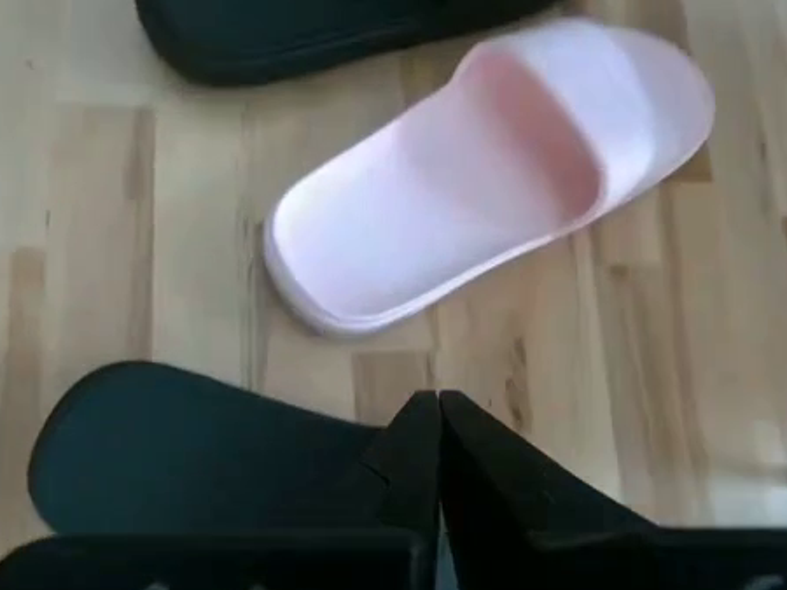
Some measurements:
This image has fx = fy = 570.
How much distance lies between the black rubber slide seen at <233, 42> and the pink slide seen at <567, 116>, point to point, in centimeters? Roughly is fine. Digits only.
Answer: 15
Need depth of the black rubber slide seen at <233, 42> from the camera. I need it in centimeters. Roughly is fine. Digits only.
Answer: 25
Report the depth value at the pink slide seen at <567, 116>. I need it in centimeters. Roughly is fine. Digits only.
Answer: 24
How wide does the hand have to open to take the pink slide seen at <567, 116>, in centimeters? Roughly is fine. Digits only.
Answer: 9
